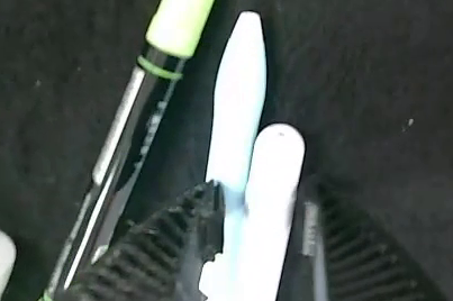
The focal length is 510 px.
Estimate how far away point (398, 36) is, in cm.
11.5
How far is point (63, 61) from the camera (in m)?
0.121
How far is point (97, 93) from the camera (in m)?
0.124
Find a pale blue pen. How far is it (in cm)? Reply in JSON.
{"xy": [239, 91], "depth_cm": 11.4}
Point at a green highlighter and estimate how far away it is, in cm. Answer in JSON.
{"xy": [178, 24], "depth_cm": 10.5}
